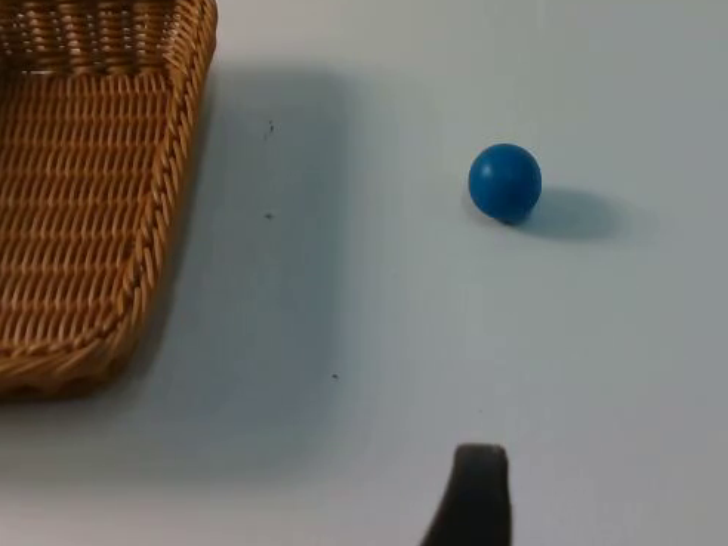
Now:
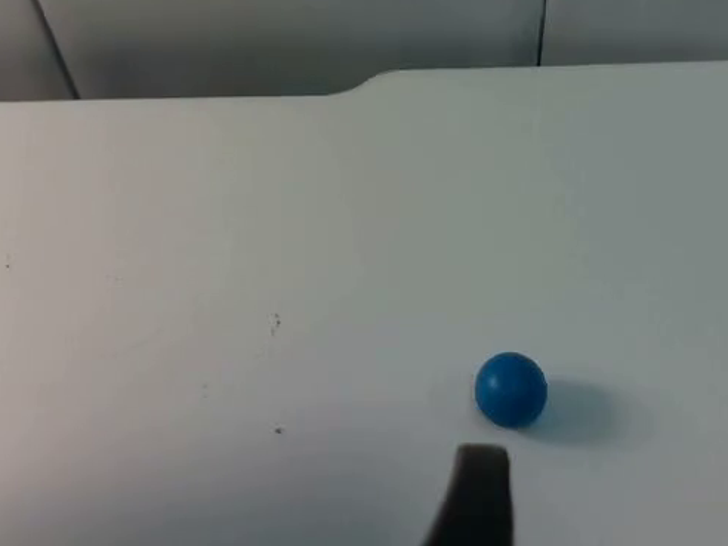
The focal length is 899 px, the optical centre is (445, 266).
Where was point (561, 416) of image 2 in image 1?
[554, 218]
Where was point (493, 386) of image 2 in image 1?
[486, 175]
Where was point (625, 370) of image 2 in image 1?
[620, 184]
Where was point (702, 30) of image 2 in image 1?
out of view
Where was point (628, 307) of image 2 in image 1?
[625, 132]
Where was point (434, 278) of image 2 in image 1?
[432, 100]
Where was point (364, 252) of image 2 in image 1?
[363, 74]
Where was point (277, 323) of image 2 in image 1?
[271, 128]
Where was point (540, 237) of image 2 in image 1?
[541, 71]
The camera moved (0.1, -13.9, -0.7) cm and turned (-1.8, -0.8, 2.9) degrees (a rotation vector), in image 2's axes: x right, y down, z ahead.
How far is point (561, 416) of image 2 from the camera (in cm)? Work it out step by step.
In image 1: (554, 218)
Lens distortion: small
Corrected for the turn = (554, 218) rotated by (1.8, 0.8, -2.9) degrees = (564, 184)
Shift in y = 184 - 416 = -232 px
Pixels from centre = 184 - 266 = -82 px
Depth = (focal length * move down - pixels from centre * move ahead) / shift = (899 * (-13.9) - (-82) * (-0.7)) / (-232) = (-12496.1 - 57.4) / (-232) = -12553.5 / (-232) = 54.1 cm
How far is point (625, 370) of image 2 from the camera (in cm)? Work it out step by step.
In image 1: (620, 184)
Lens distortion: small
Corrected for the turn = (620, 184) rotated by (1.8, 0.8, -2.9) degrees = (629, 146)
Shift in y = 146 - 370 = -224 px
Pixels from centre = 146 - 266 = -120 px
Depth = (focal length * move down - pixels from centre * move ahead) / shift = (899 * (-13.9) - (-120) * (-0.7)) / (-224) = (-12496.1 - 84) / (-224) = -12580.1 / (-224) = 56.2 cm
